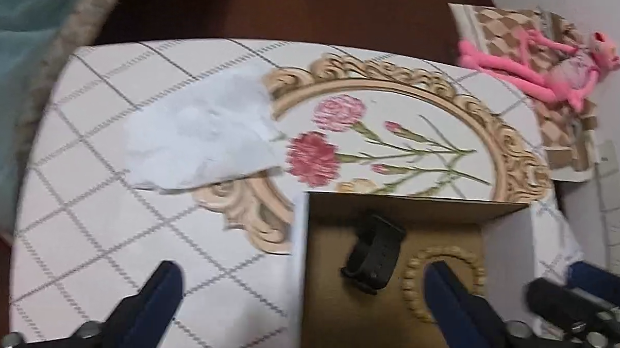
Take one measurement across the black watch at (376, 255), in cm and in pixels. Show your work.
Actual size: about 3.2 cm
Endpoints: (352, 246), (397, 263)
Size in pixels = sqrt((397 - 352)^2 + (263 - 246)^2) = 48 px
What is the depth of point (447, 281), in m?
0.097
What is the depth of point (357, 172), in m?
0.260
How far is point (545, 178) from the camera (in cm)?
27.8
